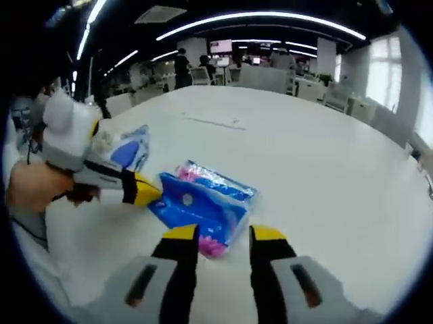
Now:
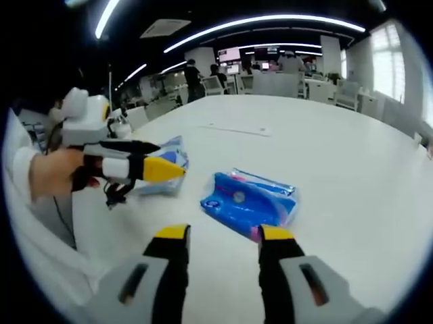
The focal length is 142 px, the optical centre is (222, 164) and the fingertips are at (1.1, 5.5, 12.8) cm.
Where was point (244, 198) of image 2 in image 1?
[192, 201]
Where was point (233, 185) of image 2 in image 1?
[181, 187]
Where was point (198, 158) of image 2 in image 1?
[161, 147]
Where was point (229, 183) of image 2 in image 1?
[177, 184]
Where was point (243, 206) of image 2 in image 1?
[190, 211]
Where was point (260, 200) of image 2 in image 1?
[209, 205]
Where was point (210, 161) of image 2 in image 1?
[172, 151]
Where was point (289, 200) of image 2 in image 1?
[240, 207]
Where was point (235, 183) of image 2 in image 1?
[184, 185]
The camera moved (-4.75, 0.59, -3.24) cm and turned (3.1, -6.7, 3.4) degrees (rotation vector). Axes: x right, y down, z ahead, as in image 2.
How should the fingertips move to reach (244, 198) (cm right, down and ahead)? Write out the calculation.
Match in image 1: (192, 201)
Lens distortion: small
Without the rotation = (192, 201) rotated by (-3.1, 6.7, -3.4) degrees = (211, 210)
Shift in x = 211 − 244 = -33 px
Pixels from centre = 211 − 222 = -11 px
Depth = (focal length × move right − pixels from centre × move ahead) / shift = (142 × (-4.75) − (-11) × (-3.24)) / (-33) = (-674.5 − 35.64) / (-33) = -710.14 / (-33) = 21.5 cm
Right of the camera ≈ 3.4 cm
Down from the camera ≈ 5.3 cm
From the fingertips = (right, down, depth) − fingertips = (3.4, 5.3, 21.5) − (1.1, 5.5, 12.8) = (2.3, -0.2, 8.7) cm
Between the fingers? no
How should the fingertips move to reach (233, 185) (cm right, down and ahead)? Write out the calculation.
Match in image 1: (181, 187)
Lens distortion: small
Without the rotation = (181, 187) rotated by (-3.1, 6.7, -3.4) degrees = (200, 196)
Shift in x = 200 − 233 = -33 px
Pixels from centre = 200 − 222 = -22 px
Depth = (focal length × move right − pixels from centre × move ahead) / shift = (142 × (-4.75) − (-22) × (-3.24)) / (-33) = (-674.5 − 71.28) / (-33) = -745.78 / (-33) = 22.6 cm
Right of the camera ≈ 1.6 cm
Down from the camera ≈ 3.5 cm
From the fingertips = (right, down, depth) − fingertips = (1.6, 3.5, 22.6) − (1.1, 5.5, 12.8) = (0.5, -2.0, 9.8) cm
Between the fingers? no
